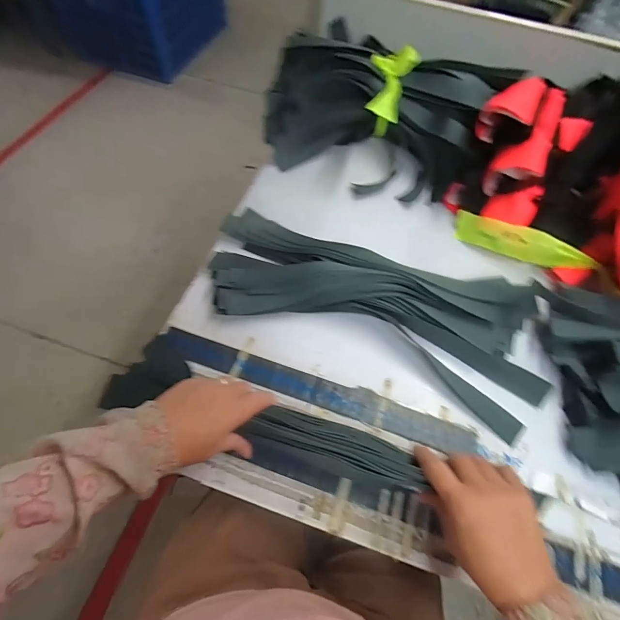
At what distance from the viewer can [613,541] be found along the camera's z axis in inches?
17.02

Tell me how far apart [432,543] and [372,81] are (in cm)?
73.0

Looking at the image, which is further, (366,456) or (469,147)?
(469,147)

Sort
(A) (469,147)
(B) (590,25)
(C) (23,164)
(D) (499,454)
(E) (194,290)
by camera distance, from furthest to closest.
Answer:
1. (C) (23,164)
2. (B) (590,25)
3. (A) (469,147)
4. (E) (194,290)
5. (D) (499,454)

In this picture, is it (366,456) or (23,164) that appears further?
(23,164)

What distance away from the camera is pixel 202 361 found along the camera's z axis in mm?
500

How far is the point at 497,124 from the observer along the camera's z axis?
60.4cm

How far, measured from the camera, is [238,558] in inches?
17.59

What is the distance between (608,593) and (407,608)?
0.222 metres

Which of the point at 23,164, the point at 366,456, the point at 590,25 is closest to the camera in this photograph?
the point at 366,456

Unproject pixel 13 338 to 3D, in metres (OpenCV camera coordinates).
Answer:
(-1.130, 0.110, 1.383)

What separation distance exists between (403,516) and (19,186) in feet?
6.092

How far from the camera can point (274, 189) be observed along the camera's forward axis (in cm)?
69.2

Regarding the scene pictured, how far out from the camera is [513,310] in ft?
1.834

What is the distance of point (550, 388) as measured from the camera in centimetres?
49.7

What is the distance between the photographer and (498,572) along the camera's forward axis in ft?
0.975

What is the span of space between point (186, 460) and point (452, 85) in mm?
748

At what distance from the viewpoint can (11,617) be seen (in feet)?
2.744

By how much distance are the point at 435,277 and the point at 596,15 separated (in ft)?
5.011

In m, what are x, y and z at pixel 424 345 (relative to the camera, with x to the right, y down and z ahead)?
(0.169, 0.052, 0.537)

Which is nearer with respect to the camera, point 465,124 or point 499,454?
point 499,454

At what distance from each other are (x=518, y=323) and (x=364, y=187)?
0.365 m

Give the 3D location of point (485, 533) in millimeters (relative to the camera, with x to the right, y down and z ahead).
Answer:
(149, 190, 309)
